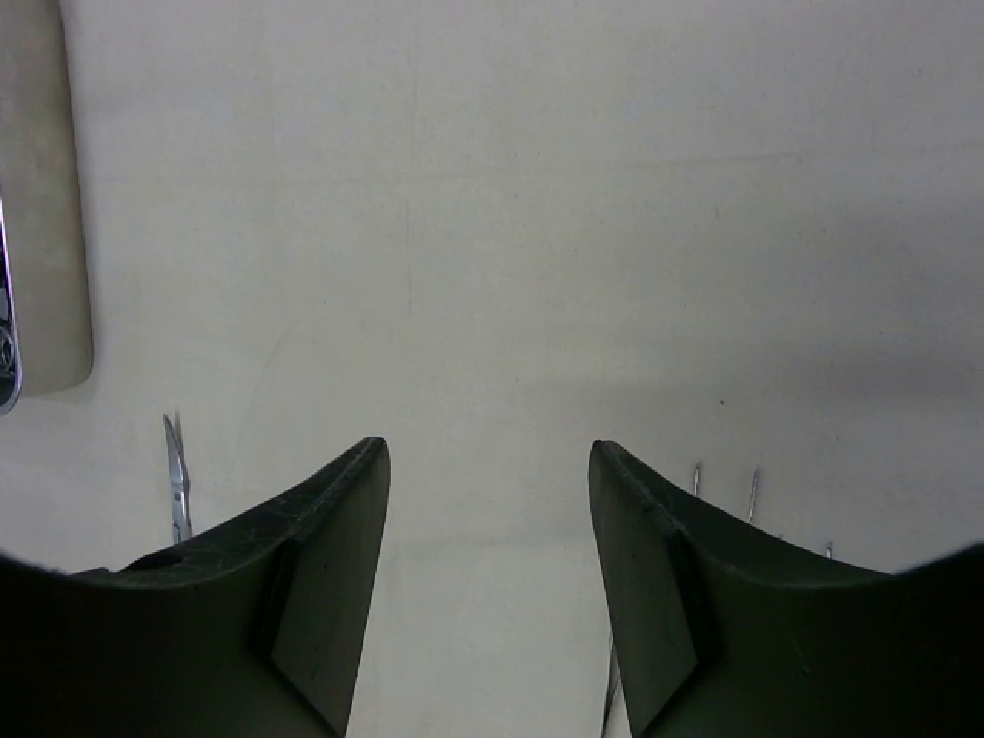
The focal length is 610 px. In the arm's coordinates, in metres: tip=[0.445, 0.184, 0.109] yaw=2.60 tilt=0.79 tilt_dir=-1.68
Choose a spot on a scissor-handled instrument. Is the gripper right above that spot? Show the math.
Scissor-handled instrument: pixel (172, 429)
Where the gripper would land: (578, 376)
Offset right in the picture ≈ -0.223 m
Offset up in the picture ≈ -0.047 m
Picture right, in the arm's axes = (cos(yaw), sin(yaw)) = (cos(2.60), sin(2.60)) = (-0.857, 0.516)
Picture up, in the arm's axes = (-sin(yaw), cos(yaw)) = (-0.516, -0.857)
Move = offset right * picture right + offset up * picture up = -0.223 * (-0.857, 0.516) + (-0.047) * (-0.516, -0.857) = (0.215, -0.075) m
New position = tip + move = (0.445, 0.184) + (0.215, -0.075) = (0.660, 0.109) m
Distance to move = sqrt(0.215^2 + (-0.075)^2) = 0.228 m
Lined up (within 0.02 m)? 0.228 >= 0.02, so no
